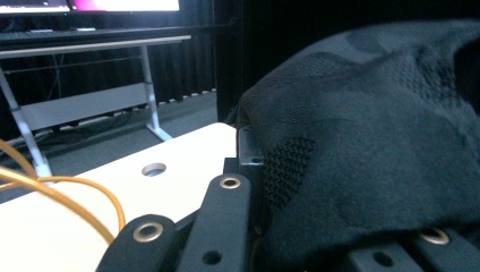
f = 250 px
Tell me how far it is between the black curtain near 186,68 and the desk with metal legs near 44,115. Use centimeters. approx. 129.8 cm
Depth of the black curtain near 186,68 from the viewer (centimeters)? approx. 244.1 cm
